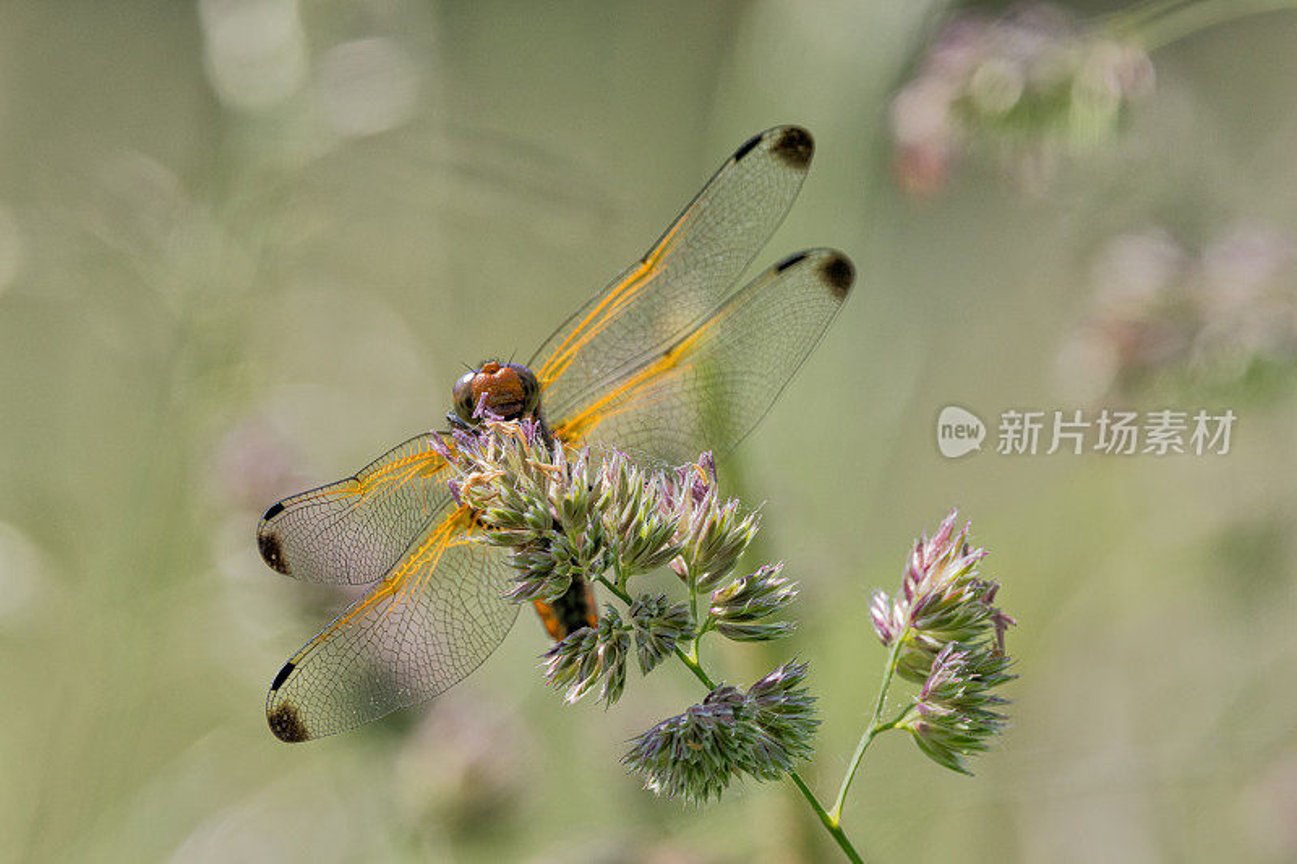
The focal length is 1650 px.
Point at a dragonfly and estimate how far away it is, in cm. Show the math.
Location: (582, 394)
Opposite edges: (266, 710), (811, 156)
Size in the image = √((811 - 266)² + (710 - 156)²) = 777 px
Physical size ≈ 5.4 cm
Depth = focal length × physical size / size in the image = 1650 × 5.4 / 777 = 11.5 cm
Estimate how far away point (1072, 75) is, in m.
0.134
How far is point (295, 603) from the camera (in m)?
0.136
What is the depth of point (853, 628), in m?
0.141
